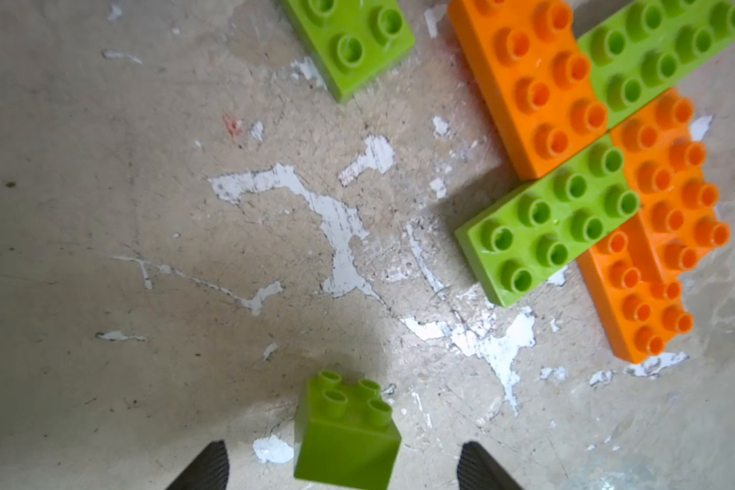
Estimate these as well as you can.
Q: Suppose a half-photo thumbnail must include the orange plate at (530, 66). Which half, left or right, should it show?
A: Right
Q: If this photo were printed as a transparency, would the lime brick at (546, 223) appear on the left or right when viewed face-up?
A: Right
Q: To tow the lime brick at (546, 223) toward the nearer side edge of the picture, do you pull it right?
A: Yes
